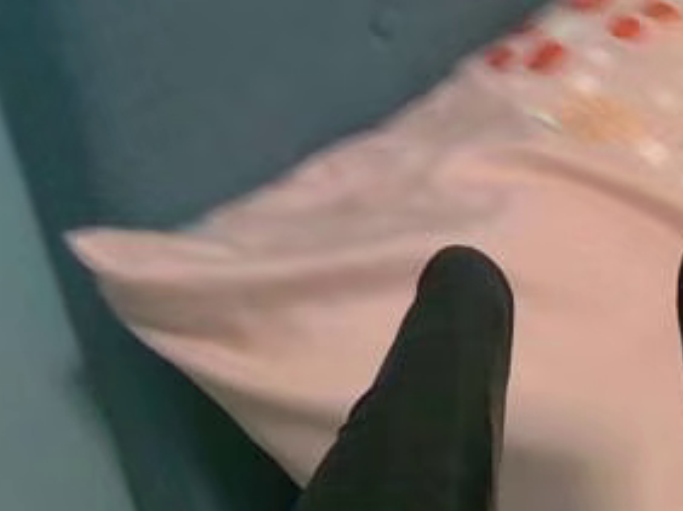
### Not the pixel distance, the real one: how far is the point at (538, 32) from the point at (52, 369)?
15 inches

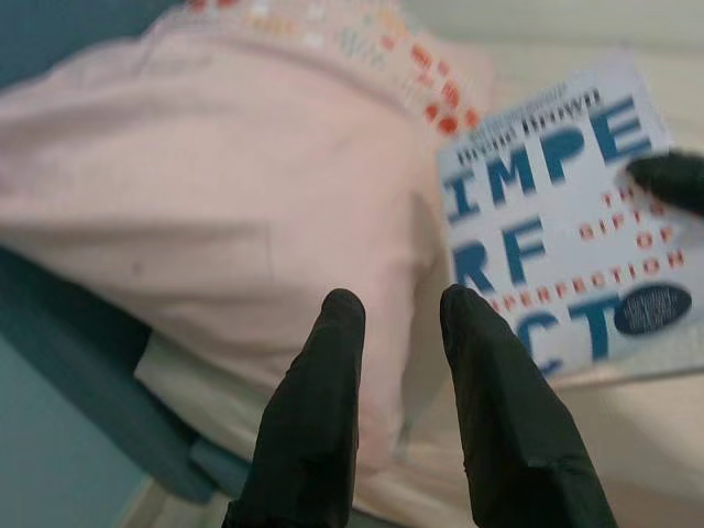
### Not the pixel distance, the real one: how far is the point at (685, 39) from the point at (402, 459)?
37 inches

